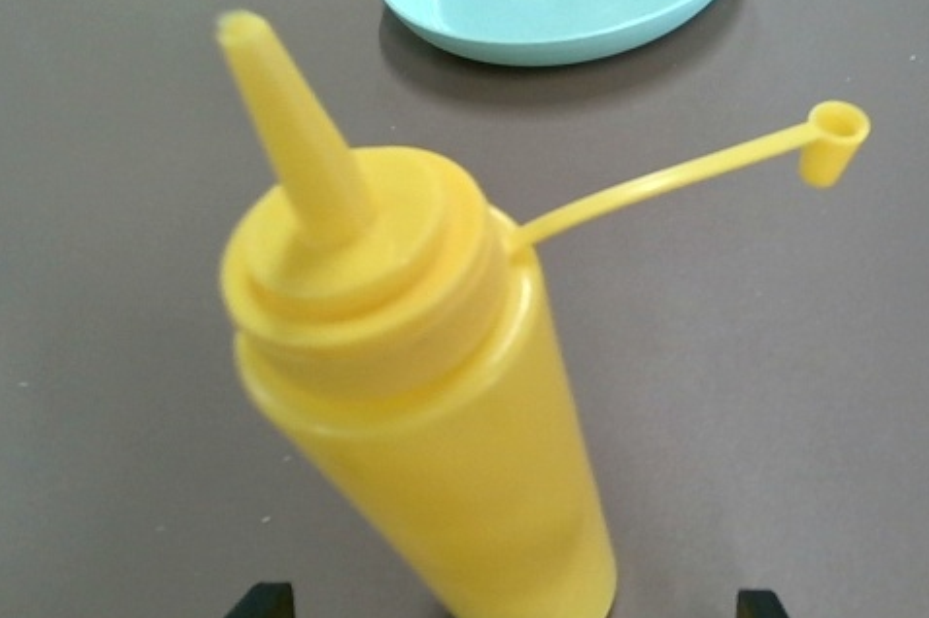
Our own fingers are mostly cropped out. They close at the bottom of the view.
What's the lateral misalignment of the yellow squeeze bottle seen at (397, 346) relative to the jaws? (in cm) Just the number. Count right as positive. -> -1.1
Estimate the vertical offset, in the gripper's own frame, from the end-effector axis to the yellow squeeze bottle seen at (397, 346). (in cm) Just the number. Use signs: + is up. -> +6.6
